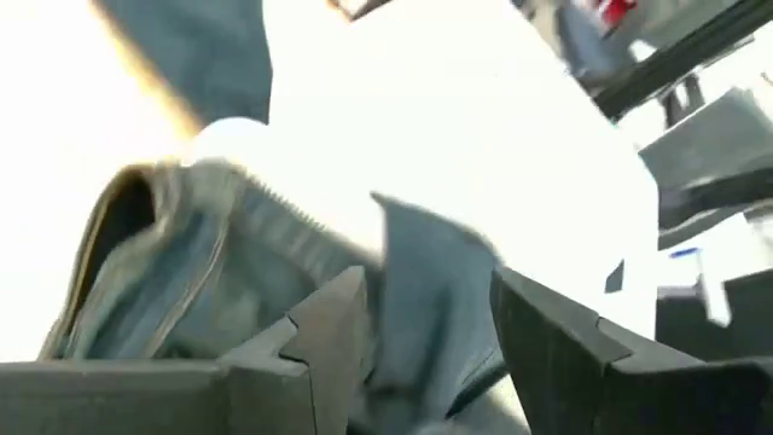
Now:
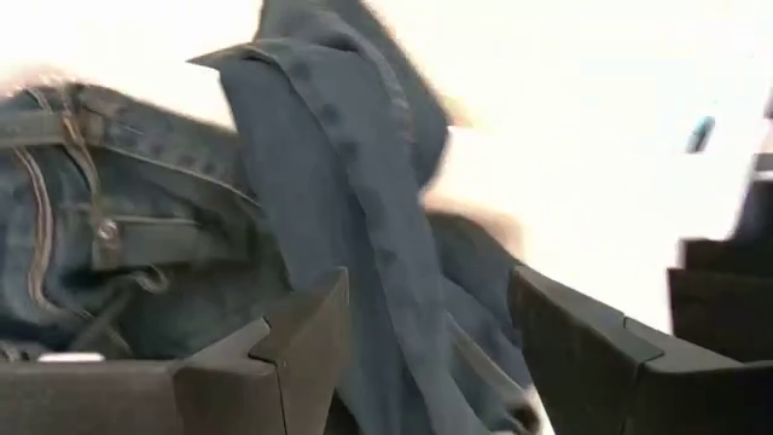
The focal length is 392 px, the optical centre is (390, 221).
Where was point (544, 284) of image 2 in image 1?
on the gripper
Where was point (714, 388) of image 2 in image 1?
on the gripper
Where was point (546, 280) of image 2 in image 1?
on the gripper
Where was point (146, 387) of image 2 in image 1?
on the gripper
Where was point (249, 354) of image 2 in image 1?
on the gripper
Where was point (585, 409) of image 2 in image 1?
on the gripper
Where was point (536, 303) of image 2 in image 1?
on the gripper
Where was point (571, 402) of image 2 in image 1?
on the gripper
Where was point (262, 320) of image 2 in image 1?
on the gripper
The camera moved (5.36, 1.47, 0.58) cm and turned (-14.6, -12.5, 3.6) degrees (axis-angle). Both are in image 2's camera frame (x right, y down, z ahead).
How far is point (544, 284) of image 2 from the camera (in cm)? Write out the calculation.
Same point in image 1: it moves with the camera, so can't triangulate
Depth ≈ 9.2 cm
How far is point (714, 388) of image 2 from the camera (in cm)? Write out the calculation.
Same point in image 1: it moves with the camera, so can't triangulate
Depth ≈ 4.7 cm
